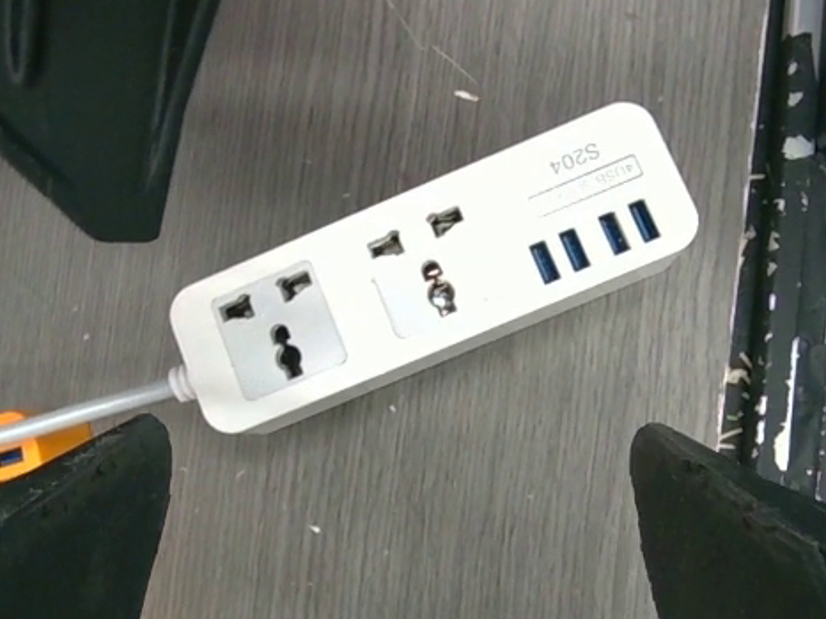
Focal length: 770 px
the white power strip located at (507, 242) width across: 0.051 meters
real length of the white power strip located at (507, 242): 0.158 meters
